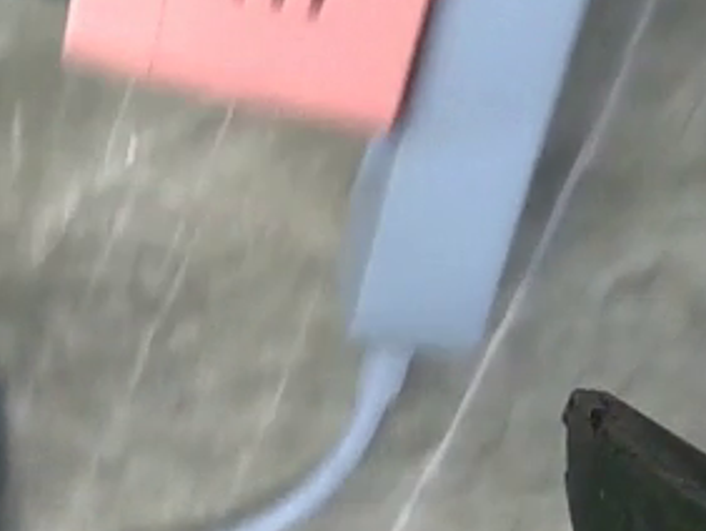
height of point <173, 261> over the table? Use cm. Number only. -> 0.0
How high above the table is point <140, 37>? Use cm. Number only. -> 8.5
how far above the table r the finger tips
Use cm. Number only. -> 11.0
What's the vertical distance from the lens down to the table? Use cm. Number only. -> 25.4
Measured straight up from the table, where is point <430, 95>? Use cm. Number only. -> 5.7
